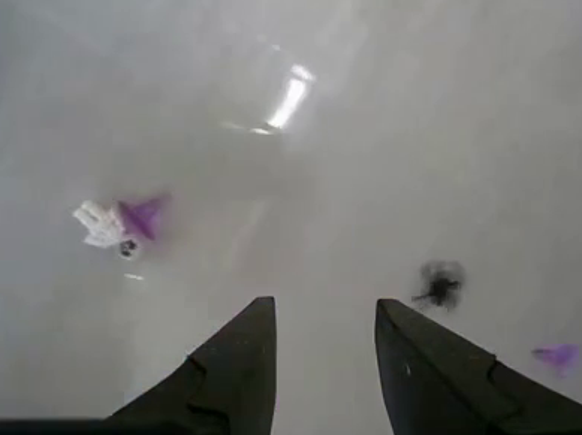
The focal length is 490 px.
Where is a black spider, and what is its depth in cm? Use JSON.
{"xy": [445, 277], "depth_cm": 27.7}
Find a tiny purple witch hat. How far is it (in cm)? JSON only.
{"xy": [560, 355], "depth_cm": 30.9}
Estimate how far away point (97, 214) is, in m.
0.22
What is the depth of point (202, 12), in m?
0.22
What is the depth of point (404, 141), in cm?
25.2
